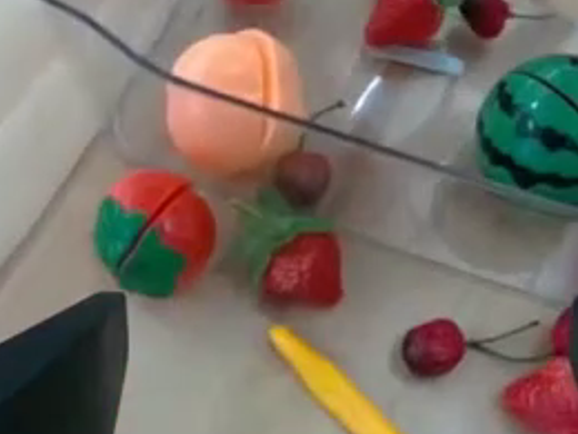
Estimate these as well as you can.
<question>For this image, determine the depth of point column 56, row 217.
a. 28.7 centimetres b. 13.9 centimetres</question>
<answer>a.</answer>
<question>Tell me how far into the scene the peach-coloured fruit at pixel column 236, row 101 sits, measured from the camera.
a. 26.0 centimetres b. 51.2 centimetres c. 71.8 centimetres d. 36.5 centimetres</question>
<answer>a.</answer>
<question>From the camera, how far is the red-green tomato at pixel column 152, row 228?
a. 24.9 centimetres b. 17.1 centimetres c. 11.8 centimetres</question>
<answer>a.</answer>
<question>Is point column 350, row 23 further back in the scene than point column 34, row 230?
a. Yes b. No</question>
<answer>a.</answer>
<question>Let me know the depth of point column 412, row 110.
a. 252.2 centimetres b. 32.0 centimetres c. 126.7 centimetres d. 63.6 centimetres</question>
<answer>b.</answer>
